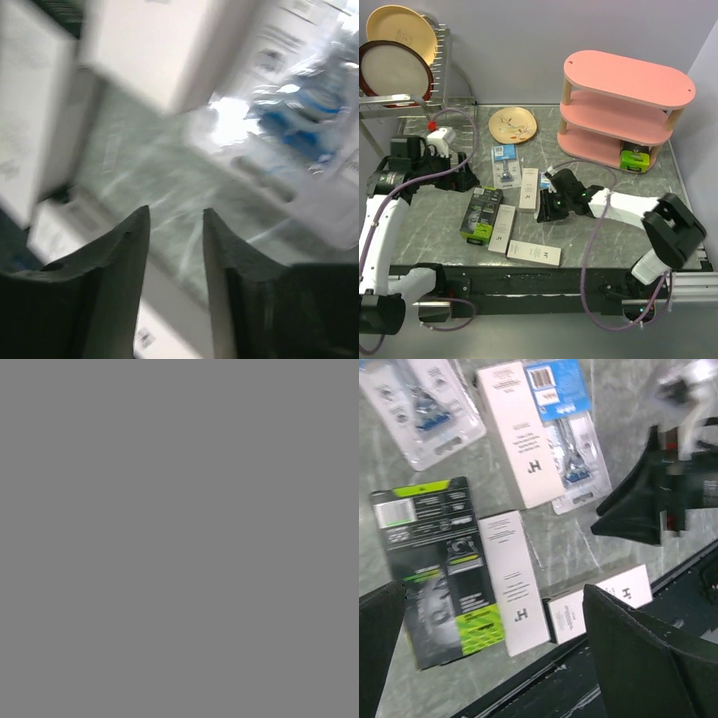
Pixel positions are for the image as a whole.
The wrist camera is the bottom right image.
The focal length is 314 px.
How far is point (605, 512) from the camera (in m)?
0.384
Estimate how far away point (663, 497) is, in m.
0.307
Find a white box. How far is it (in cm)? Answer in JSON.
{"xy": [515, 579], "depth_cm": 36.7}
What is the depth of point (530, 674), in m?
0.418
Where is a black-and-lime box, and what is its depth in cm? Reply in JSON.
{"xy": [443, 570], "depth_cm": 31.3}
